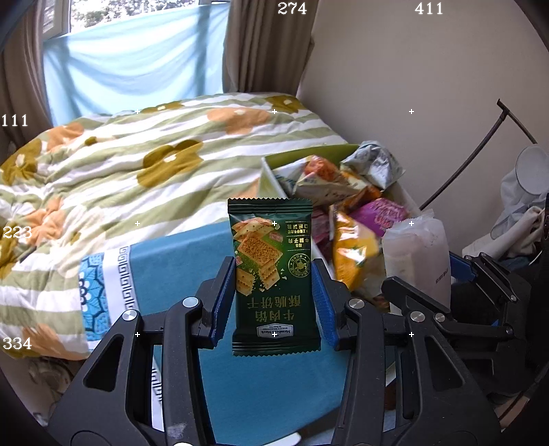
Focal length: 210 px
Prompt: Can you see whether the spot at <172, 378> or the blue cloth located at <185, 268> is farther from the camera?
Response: blue cloth located at <185, 268>

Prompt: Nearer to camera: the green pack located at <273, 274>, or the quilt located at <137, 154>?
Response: green pack

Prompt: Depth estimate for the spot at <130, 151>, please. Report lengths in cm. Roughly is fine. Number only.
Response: 66

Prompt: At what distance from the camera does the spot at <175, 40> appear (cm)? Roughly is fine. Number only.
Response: 83

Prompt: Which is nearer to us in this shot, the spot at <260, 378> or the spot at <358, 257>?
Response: spot at <358, 257>

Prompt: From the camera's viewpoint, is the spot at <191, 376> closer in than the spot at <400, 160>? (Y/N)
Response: Y

